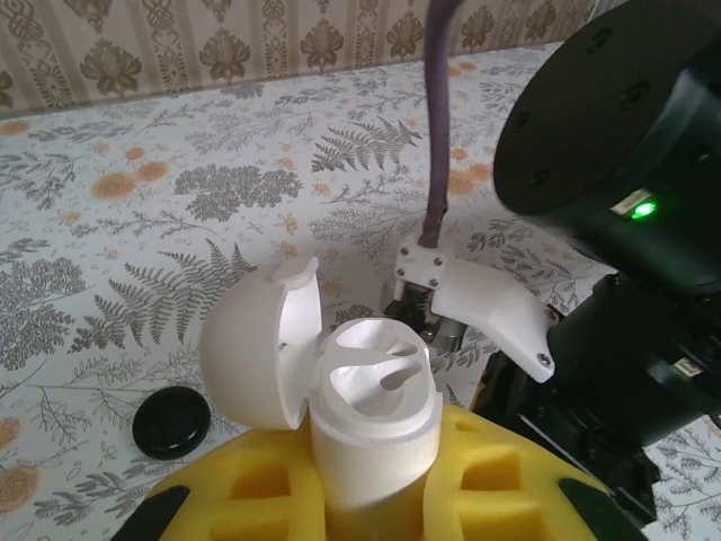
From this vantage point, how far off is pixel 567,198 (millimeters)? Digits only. 102
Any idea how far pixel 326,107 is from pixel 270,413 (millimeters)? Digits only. 568
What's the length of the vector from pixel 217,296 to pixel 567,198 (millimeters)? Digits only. 327
